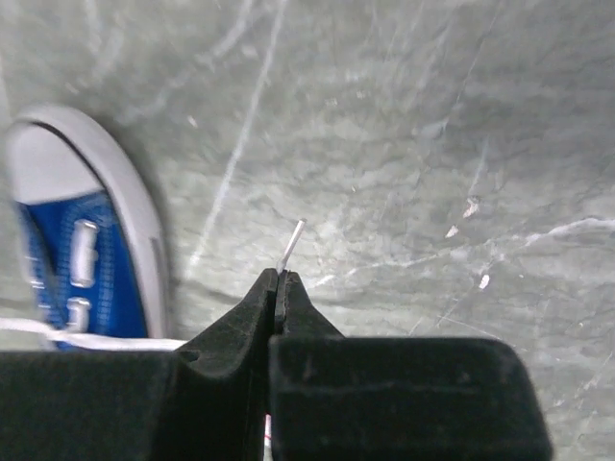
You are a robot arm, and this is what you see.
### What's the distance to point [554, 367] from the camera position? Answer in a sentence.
The camera is separated from point [554, 367] by 0.223 metres.

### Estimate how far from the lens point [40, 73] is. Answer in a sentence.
From the viewpoint of this photo, point [40, 73] is 0.274 metres away.

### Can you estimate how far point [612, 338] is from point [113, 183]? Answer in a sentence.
The straight-line distance between point [113, 183] and point [612, 338] is 0.284 metres.

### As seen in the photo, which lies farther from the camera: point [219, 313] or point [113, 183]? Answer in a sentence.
Between point [219, 313] and point [113, 183], the one lying at greater depth is point [219, 313].

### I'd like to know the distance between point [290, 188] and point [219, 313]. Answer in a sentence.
The distance of point [290, 188] from point [219, 313] is about 0.106 metres.

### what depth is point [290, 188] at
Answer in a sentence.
The range from the camera to point [290, 188] is 0.241 metres.

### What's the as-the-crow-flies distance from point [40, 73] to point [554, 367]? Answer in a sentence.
The vector from point [40, 73] to point [554, 367] has a length of 0.363 metres.

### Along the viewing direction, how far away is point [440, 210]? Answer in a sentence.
Seen from the camera, point [440, 210] lies at a depth of 0.218 metres.

